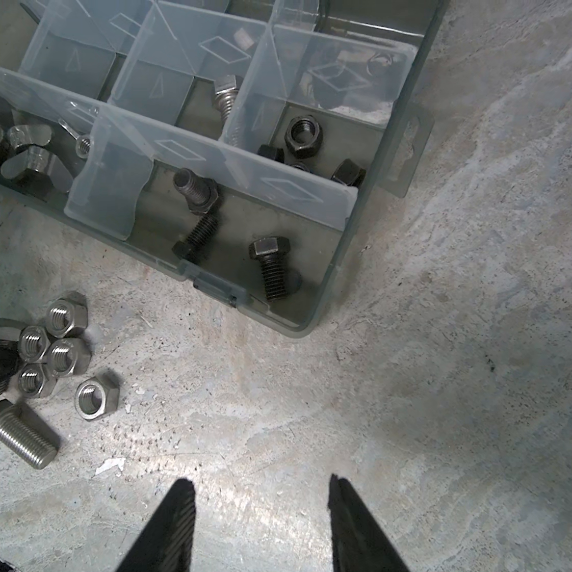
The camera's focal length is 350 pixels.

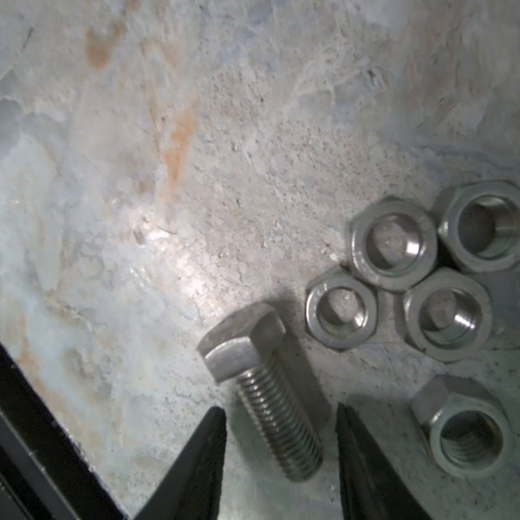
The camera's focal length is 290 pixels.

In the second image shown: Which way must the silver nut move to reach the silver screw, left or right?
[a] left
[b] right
a
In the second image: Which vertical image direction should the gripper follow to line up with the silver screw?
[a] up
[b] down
a
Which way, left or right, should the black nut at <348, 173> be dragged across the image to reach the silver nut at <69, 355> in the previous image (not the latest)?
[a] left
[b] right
a
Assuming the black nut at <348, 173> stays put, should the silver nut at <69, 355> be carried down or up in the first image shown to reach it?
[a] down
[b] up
b
